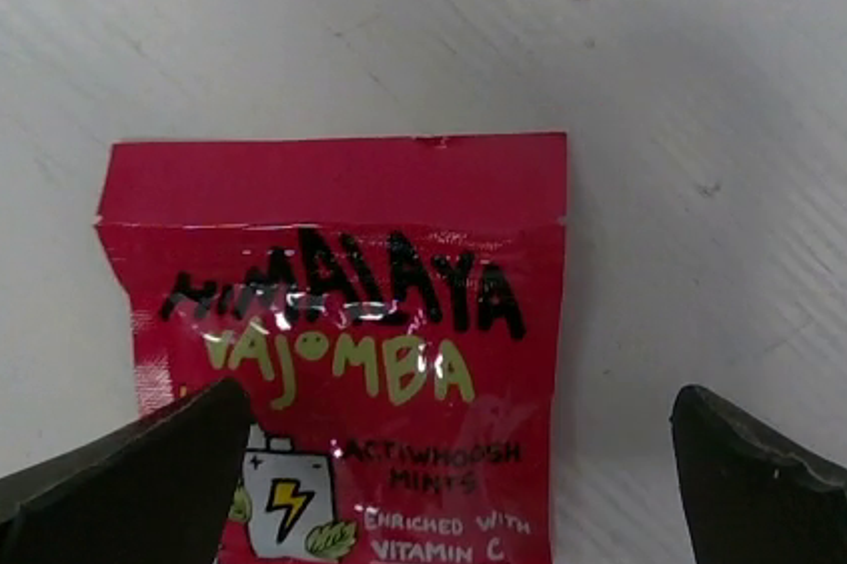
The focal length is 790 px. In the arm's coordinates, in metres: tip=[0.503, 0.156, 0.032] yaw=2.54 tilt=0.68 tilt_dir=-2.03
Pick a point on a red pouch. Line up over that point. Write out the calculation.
Red pouch: pixel (373, 281)
Where the gripper would land: (458, 401)
Error right in the picture: about -0.016 m
Error up in the picture: about 0.023 m
Picture right, in the arm's axes = (cos(yaw), sin(yaw)) = (cos(2.54), sin(2.54)) = (-0.824, 0.566)
Picture up, in the arm's axes = (-sin(yaw), cos(yaw)) = (-0.566, -0.824)
Move = error right * picture right + error up * picture up = -0.016 * (-0.824, 0.566) + 0.023 * (-0.566, -0.824) = (0.000, -0.028) m
New position = tip + move = (0.503, 0.156) + (0.000, -0.028) = (0.503, 0.128) m
Length of the move = sqrt(0.000^2 + (-0.028)^2) = 0.028 m
Already lined up (within 0.02 m)? 0.028 >= 0.02, so no
